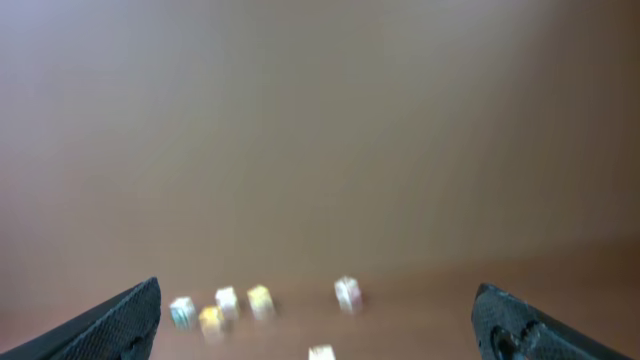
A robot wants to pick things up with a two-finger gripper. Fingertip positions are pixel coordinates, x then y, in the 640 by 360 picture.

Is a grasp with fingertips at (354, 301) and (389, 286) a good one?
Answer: No

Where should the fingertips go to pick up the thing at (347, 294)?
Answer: [[329, 303], [363, 288]]

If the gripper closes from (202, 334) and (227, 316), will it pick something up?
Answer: Yes

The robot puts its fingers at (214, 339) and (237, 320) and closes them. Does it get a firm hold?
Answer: No

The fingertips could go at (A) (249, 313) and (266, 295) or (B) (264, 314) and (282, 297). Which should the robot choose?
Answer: A

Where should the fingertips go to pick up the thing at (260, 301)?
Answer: [[244, 302], [277, 306]]

